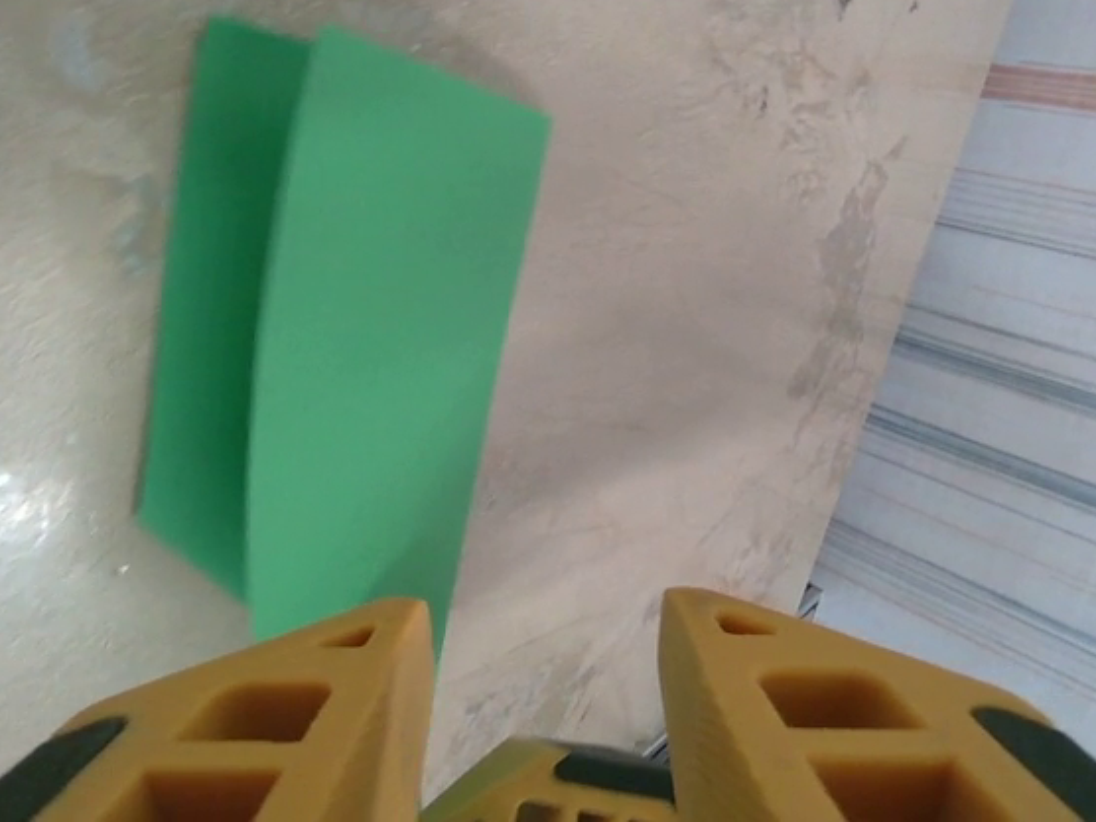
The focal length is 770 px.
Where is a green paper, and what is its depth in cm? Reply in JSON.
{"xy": [249, 77], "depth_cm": 13.8}
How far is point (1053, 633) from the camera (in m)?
0.614
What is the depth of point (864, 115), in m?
0.400
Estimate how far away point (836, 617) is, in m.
0.721
